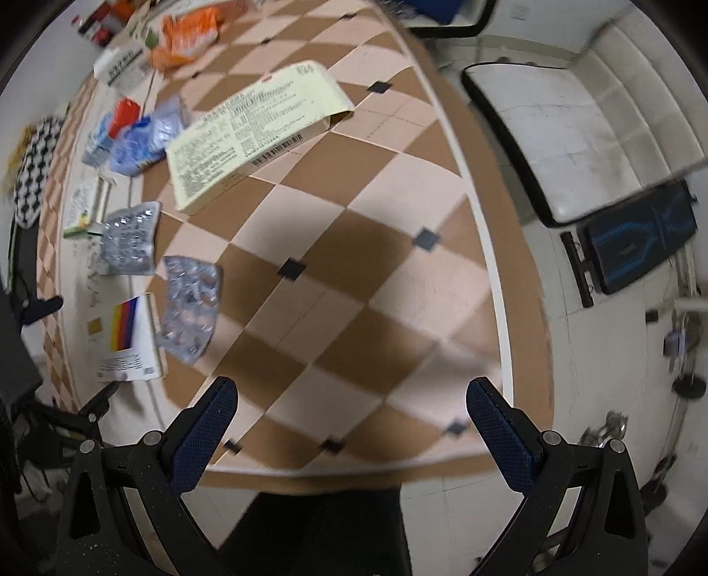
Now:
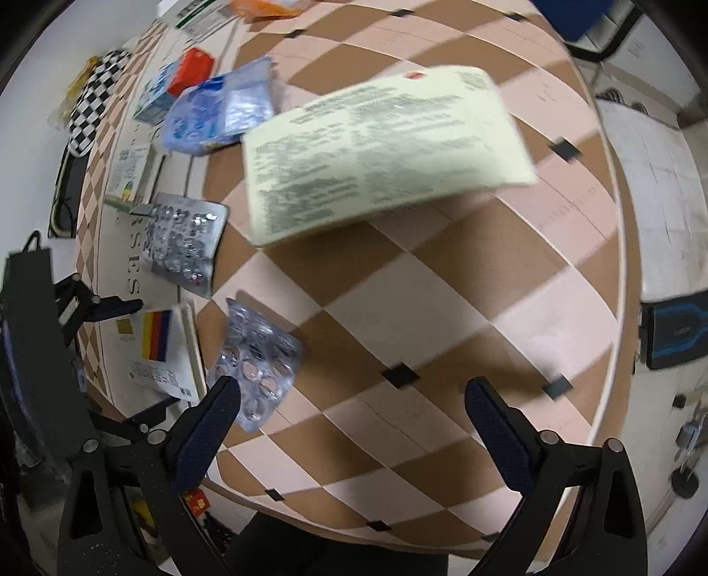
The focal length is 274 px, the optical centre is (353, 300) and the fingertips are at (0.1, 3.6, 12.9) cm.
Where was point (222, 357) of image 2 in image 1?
[167, 315]
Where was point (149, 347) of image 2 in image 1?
[117, 338]
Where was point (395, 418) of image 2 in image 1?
[302, 309]
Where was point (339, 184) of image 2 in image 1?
[225, 154]
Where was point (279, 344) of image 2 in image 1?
[204, 278]
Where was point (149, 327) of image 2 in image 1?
[118, 319]
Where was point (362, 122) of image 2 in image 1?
[237, 115]
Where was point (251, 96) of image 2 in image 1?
[169, 122]
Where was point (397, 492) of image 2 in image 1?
[331, 394]
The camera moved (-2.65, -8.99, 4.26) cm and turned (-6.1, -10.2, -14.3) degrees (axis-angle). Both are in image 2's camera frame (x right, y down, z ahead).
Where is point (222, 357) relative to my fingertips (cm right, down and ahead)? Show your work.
Same point in image 1: (167, 315)
Lens distortion: too large to triangulate
Depth ~ 18.2 cm
Right of the camera ~ -9.6 cm
Down from the camera ~ 4.1 cm
Offset = (right, down, depth) - fingertips = (-9.6, 4.1, 18.2) - (0.1, 3.6, 12.9) = (-9.7, 0.5, 5.3) cm
Is that point where the fingertips would close? no
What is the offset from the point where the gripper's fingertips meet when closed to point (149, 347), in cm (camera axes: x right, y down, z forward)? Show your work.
Same point in image 1: (117, 338)
Lens distortion: too large to triangulate
Depth ~ 20.2 cm
Right of the camera ~ -19.1 cm
Down from the camera ~ 4.4 cm
Offset = (right, down, depth) - fingertips = (-19.1, 4.4, 20.2) - (0.1, 3.6, 12.9) = (-19.2, 0.8, 7.3) cm
Is that point where the fingertips would close? no
